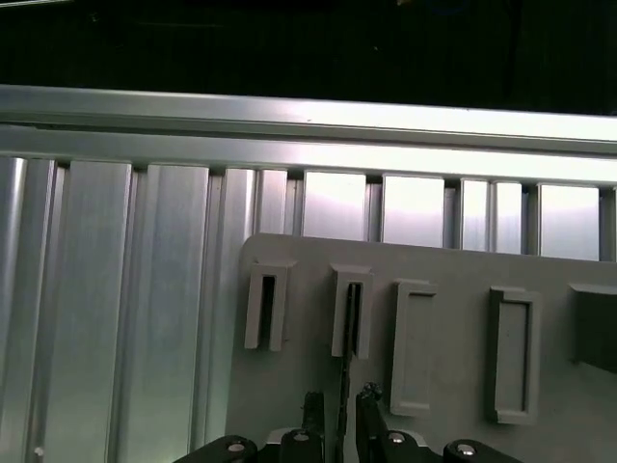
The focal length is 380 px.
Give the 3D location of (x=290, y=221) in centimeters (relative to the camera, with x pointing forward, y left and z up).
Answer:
(19.0, 0.8, 0.8)

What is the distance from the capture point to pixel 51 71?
38.11 inches

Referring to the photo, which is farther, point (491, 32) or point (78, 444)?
point (491, 32)

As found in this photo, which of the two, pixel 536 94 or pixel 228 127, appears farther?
pixel 536 94

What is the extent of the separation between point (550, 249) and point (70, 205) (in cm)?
24.0

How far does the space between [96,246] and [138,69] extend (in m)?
0.95

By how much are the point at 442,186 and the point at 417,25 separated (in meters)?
0.99

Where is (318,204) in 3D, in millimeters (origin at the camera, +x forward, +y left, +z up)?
(189, -6, 16)

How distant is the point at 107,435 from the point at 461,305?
181 millimetres

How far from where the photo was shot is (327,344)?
0.590 ft

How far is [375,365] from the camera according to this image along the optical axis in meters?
0.18

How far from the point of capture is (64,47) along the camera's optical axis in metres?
0.97

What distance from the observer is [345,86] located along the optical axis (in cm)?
98.0

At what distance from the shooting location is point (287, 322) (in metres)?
0.18

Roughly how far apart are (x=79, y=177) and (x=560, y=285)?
0.793ft

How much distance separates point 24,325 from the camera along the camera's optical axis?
7.25 inches

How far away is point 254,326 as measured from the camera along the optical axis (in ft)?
0.52

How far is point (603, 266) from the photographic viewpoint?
18.4cm

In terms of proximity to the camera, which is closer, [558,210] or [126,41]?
[558,210]

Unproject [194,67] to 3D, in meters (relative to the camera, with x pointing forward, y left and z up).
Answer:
(0.972, 0.289, 0.434)

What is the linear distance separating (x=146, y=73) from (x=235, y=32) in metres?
0.25
